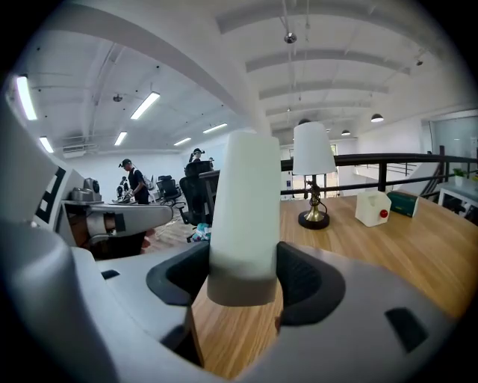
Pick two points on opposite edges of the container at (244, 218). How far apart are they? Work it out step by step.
True size ≈ 5.5 cm
Edge pixels: (213, 217), (279, 221)
Size in the image = √((279 - 213)² + (221 - 217)²) = 66 px
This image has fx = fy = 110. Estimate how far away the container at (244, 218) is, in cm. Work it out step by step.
Depth = focal length · true size / size in the image = 110 · 5.5 / 66 = 9.2 cm
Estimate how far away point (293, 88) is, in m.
2.943
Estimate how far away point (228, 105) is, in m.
1.872
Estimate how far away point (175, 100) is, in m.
3.103
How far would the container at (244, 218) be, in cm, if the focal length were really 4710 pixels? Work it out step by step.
Depth = focal length · true size / size in the image = 4710 · 5.5 / 66 = 392.5 cm
